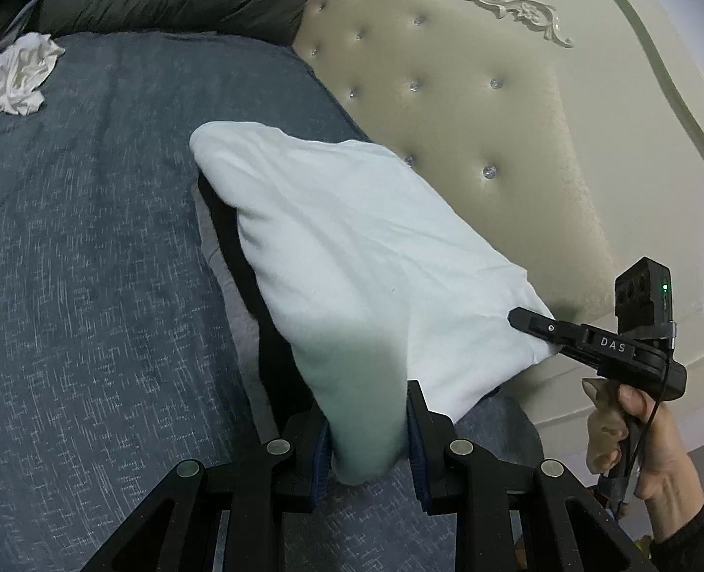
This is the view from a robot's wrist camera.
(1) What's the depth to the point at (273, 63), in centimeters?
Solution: 49.6 centimeters
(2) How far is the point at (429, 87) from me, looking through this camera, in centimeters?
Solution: 38.8 centimeters
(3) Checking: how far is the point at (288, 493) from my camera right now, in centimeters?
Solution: 6.2 centimeters
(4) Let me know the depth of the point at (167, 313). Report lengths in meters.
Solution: 0.217 meters
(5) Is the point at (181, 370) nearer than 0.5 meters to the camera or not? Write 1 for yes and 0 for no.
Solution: 1
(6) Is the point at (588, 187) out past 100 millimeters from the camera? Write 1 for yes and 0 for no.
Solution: 1
